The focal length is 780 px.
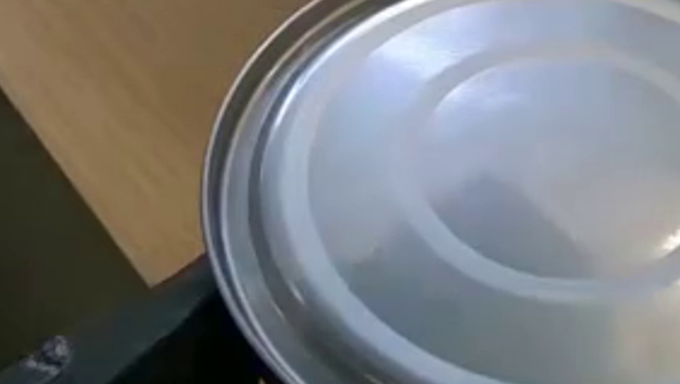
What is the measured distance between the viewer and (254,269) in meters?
0.087

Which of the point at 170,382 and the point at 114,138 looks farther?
the point at 114,138

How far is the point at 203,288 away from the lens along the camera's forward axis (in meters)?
0.093

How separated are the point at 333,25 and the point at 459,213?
3.2 centimetres

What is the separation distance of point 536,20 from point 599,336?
4.1cm

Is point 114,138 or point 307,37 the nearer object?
point 307,37

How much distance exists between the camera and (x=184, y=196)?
18.3cm

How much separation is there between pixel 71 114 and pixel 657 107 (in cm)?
14.0

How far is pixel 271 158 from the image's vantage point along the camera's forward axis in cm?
9.3

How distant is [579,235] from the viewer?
0.083 metres

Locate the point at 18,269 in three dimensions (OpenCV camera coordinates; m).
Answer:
(-0.081, 0.019, 0.222)

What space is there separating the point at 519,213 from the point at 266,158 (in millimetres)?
30

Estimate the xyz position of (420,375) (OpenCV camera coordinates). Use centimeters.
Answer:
(0.8, 1.8, 7.8)

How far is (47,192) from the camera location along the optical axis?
0.225 metres

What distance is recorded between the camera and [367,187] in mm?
89

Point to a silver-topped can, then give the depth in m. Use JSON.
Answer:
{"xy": [567, 230], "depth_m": 0.083}

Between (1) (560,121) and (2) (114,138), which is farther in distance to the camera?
(2) (114,138)

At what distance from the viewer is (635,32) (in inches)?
3.69
